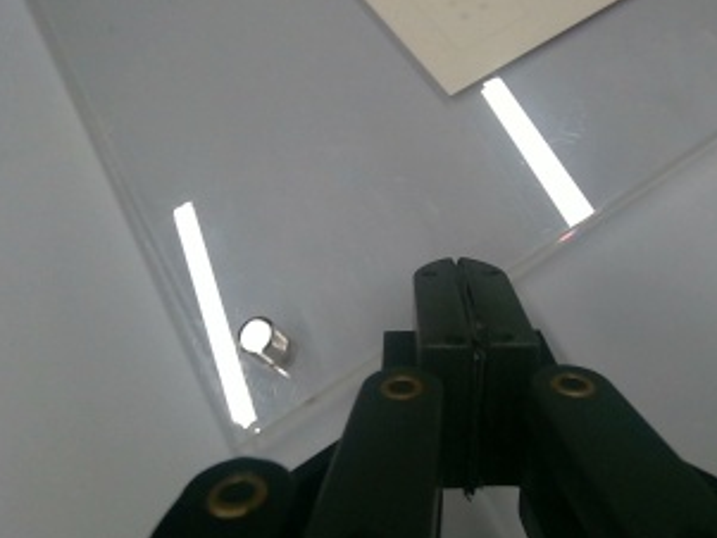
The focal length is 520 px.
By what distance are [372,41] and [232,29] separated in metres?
0.048

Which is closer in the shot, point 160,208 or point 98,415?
point 98,415

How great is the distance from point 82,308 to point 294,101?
0.084 metres

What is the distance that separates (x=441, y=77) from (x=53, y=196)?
0.396ft

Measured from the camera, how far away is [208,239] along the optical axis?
0.494 feet

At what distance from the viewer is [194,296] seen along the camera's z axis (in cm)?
14.3

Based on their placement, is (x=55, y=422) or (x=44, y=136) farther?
(x=44, y=136)

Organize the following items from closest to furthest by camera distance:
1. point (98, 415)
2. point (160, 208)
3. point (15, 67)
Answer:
point (98, 415) < point (160, 208) < point (15, 67)

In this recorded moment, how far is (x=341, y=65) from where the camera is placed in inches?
6.42

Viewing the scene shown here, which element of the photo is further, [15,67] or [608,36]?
[15,67]

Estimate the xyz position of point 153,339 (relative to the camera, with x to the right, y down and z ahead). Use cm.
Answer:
(-5.3, 1.8, 14.0)

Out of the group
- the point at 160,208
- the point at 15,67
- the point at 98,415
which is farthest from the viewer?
the point at 15,67

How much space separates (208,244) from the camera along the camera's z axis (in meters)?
0.150

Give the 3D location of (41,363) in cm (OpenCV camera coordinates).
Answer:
(-8.2, 2.4, 14.3)

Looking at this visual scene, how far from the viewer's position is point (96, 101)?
0.568 feet

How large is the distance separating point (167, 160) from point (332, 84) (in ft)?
0.180

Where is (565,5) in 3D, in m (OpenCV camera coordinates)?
(0.065, -0.082, 0.154)

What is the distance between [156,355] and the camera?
0.138 m

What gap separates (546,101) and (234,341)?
0.109 meters

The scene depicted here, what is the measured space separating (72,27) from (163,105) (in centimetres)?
5.2

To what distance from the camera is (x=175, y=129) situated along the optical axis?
6.49 inches

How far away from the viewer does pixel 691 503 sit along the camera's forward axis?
49 millimetres

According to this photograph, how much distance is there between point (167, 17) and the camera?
0.182 metres
